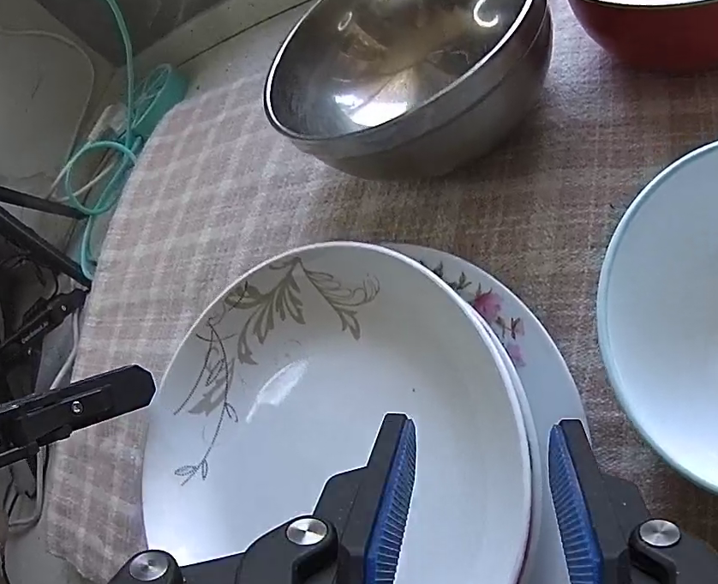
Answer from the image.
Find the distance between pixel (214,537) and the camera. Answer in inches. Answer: 9 in
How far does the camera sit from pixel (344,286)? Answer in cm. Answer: 22 cm
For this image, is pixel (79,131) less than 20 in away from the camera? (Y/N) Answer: N
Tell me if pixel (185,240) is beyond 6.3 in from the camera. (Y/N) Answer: Y
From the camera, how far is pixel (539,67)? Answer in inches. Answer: 8 in
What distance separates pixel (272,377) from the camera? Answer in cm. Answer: 23 cm
